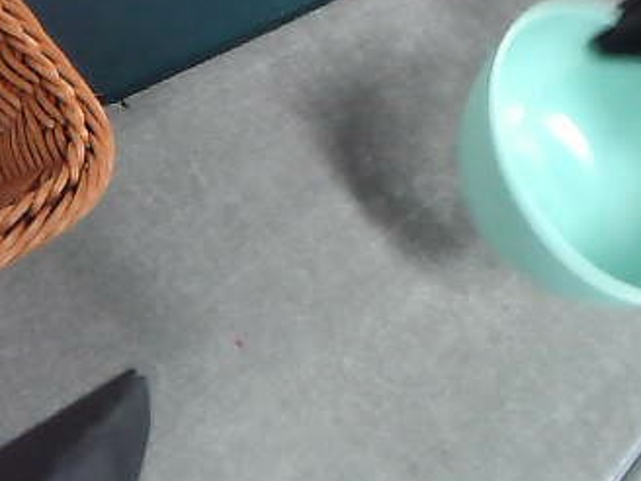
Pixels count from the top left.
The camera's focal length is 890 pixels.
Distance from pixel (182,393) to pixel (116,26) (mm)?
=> ~156 millimetres.
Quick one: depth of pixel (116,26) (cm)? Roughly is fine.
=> ~38 centimetres.
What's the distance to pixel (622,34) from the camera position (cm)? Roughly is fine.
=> ~36 centimetres.
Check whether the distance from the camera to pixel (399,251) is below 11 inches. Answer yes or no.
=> No.
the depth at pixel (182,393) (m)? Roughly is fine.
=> ~0.34 metres.
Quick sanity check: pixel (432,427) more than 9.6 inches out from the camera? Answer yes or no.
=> Yes.
